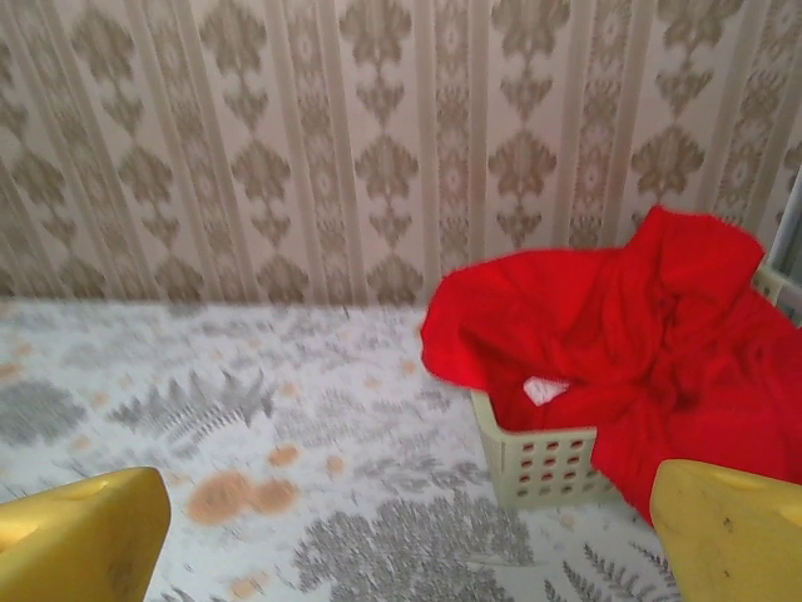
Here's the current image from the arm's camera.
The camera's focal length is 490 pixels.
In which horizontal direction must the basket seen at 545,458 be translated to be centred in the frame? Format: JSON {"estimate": "left"}
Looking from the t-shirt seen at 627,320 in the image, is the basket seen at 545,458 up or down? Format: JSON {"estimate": "down"}
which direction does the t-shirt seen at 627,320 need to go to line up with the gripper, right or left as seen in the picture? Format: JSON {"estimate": "left"}
